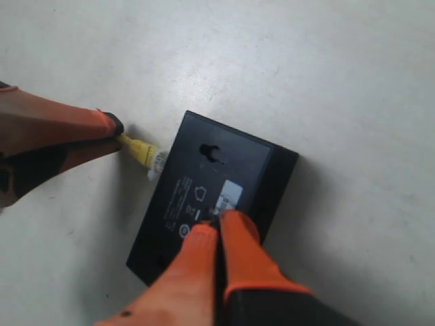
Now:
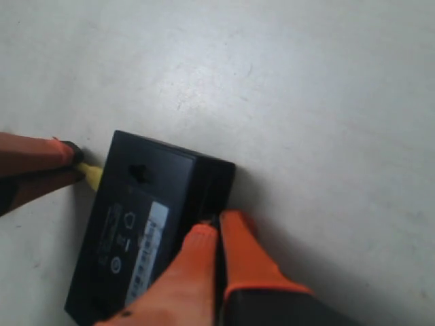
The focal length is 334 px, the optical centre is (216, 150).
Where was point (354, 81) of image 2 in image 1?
[366, 86]
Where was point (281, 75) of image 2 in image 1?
[304, 76]
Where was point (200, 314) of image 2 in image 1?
on the gripper
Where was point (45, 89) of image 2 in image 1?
[82, 75]
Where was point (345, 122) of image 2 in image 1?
[357, 120]
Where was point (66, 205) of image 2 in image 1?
[103, 180]
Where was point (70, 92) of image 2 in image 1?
[107, 80]
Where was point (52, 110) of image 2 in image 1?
[89, 95]
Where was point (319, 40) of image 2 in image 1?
[339, 49]
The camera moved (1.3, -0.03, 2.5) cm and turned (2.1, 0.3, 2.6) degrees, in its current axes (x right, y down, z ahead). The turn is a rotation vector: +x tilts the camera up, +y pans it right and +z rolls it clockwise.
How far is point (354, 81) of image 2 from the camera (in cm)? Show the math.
In image 1: (366, 86)
Lens distortion: small
With the camera's turn undone = (366, 86) rotated by (-2.1, -0.3, -2.6) degrees = (360, 92)
Disparity in y = 92 - 81 = 11 px
Pixels from centre = 92 - 150 = -58 px
Depth = (focal length * move down - pixels from centre * move ahead) / disparity = (334 * (-0.03) - (-58) * 2.5) / 11 = (-10.02 - (-145)) / 11 = 134.98 / 11 = 12.3 cm
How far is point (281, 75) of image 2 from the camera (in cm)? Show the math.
In image 1: (304, 76)
Lens distortion: small
With the camera's turn undone = (304, 76) rotated by (-2.1, -0.3, -2.6) degrees = (298, 85)
Disparity in x = 298 - 281 = 17 px
Pixels from centre = 298 - 216 = 82 px
Depth = (focal length * move right - pixels from centre * move ahead) / disparity = (334 * 1.3 - 82 * 2.5) / 17 = (434.2 - 205) / 17 = 229.2 / 17 = 13.5 cm
